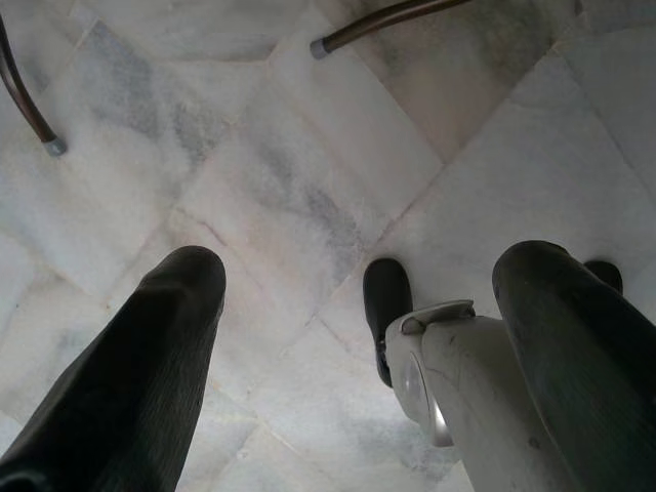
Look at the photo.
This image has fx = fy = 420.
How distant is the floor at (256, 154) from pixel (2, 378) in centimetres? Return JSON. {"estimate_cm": 54.3}
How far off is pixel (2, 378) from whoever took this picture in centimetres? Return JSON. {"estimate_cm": 66.0}
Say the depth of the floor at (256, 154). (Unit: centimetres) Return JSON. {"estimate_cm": 61.7}
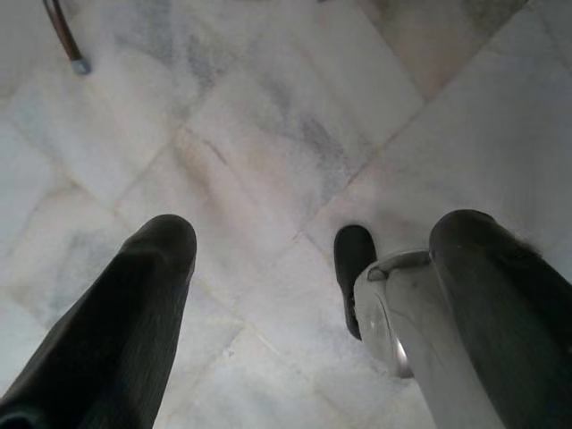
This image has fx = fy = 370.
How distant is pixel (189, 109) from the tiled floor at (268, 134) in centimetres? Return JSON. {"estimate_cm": 14.0}
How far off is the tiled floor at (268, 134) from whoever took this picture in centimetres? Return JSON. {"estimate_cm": 60.6}
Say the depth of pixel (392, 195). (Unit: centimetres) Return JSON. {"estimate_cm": 59.8}
